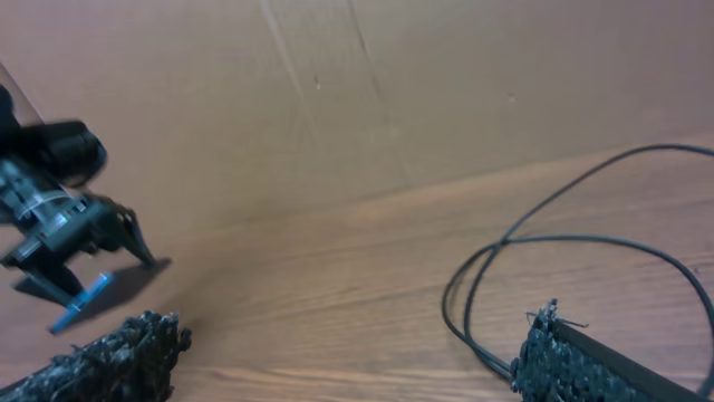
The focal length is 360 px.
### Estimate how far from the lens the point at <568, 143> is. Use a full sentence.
The distance from the camera to the point at <568, 143> comes out to 0.551 metres.

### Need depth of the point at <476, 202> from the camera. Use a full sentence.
The point at <476, 202> lies at roughly 0.539 metres from the camera.

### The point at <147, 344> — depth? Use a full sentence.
From the viewpoint of this photo, the point at <147, 344> is 0.080 metres away.

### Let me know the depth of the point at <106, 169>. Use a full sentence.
From the lens, the point at <106, 169> is about 0.879 metres away.

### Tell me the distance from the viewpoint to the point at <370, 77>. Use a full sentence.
The point at <370, 77> sits 0.590 metres from the camera.

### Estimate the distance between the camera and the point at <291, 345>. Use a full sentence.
Along the camera's viewing axis, the point at <291, 345> is 0.416 metres out.

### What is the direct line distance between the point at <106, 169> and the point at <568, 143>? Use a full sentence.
The straight-line distance between the point at <106, 169> and the point at <568, 143> is 0.989 metres.

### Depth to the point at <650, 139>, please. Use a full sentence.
From the viewpoint of this photo, the point at <650, 139> is 0.516 metres away.

